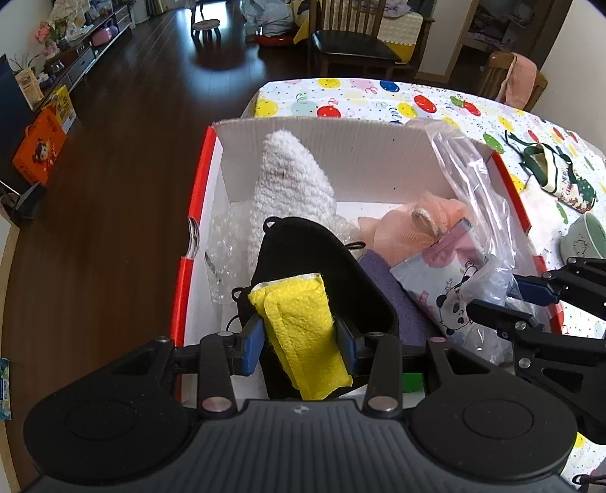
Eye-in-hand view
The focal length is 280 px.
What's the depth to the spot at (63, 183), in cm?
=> roughly 118.0 centimeters
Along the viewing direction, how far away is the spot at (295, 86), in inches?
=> roughly 16.2 inches
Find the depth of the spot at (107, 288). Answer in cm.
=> roughly 94.4 centimeters
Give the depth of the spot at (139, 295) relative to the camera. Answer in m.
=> roughly 0.943 meters
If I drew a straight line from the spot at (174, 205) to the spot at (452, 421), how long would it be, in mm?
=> roughly 1249 millimeters
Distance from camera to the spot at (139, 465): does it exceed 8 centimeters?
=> no
